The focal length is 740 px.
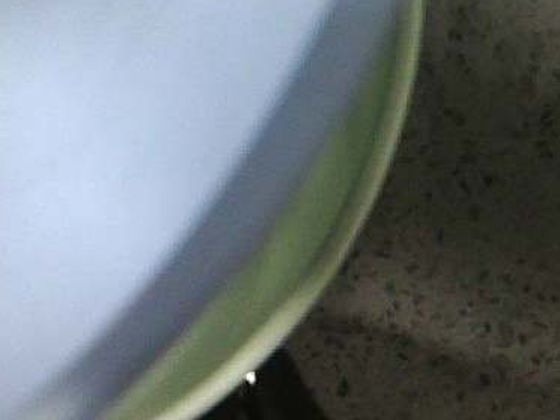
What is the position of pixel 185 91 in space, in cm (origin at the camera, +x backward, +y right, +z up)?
(-11.8, -1.5, 1.9)

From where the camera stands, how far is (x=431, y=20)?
14.6cm

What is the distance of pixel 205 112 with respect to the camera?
4.69 inches

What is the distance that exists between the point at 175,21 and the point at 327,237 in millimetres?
47

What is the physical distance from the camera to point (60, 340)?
115 mm

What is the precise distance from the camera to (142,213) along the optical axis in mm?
117

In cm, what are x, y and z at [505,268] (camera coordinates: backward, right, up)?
(-13.9, 4.1, -1.1)

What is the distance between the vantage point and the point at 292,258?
0.103 meters

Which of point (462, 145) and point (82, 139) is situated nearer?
point (82, 139)

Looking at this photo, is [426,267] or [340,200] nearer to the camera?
[340,200]

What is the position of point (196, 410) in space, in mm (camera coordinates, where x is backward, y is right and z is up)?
(-92, -10, -25)

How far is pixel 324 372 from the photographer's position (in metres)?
0.142

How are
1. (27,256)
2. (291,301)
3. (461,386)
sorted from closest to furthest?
(291,301) → (27,256) → (461,386)

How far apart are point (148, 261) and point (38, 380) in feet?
0.082

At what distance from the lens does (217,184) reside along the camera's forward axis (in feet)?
0.384

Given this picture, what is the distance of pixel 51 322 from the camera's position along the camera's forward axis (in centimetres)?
11.4

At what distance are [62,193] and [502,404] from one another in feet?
0.281

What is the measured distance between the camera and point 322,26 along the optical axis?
0.403 ft

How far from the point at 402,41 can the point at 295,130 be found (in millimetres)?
28

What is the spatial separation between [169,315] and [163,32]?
4.5 centimetres

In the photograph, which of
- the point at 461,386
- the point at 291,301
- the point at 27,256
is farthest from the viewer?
the point at 461,386

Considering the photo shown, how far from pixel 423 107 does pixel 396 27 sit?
0.043 meters
